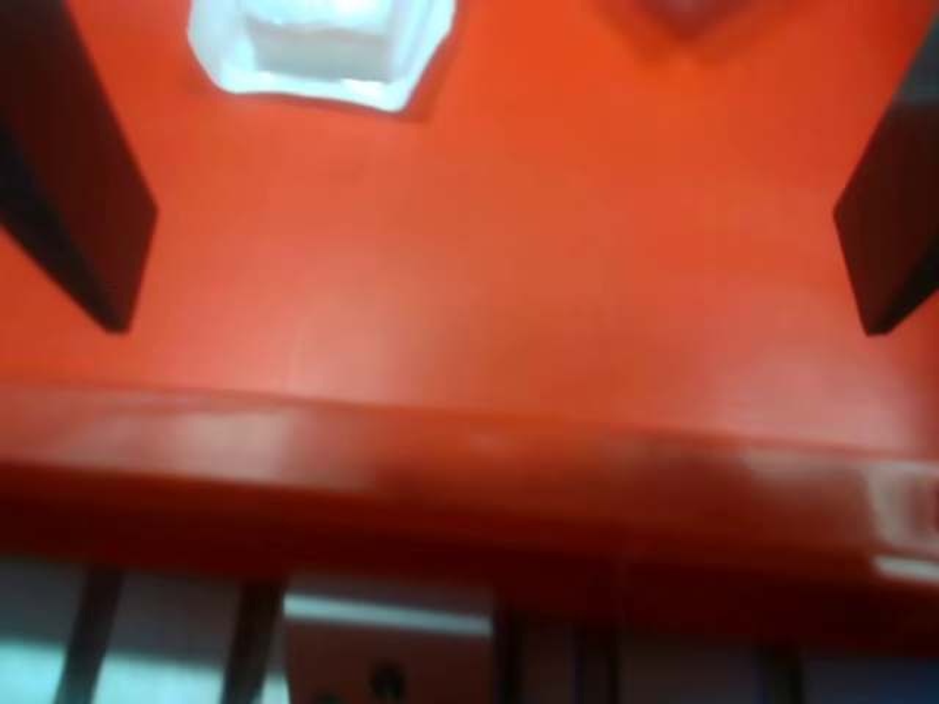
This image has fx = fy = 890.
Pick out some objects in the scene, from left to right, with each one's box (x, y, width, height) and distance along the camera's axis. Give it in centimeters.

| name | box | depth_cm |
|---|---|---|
| red object | [0, 0, 939, 650] | 23.5 |
| white plastic package | [188, 0, 268, 111] | 26.8 |

